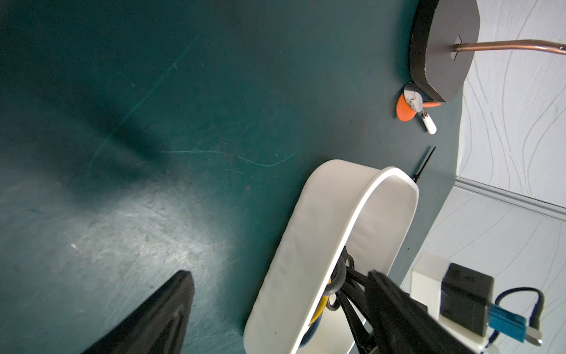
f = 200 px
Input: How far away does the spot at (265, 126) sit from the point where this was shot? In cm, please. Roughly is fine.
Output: It's roughly 15 cm from the lens.
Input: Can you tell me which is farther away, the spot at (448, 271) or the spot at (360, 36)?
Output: The spot at (360, 36) sits farther back.
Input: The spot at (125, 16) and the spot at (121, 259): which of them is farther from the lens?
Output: The spot at (121, 259) is more distant.
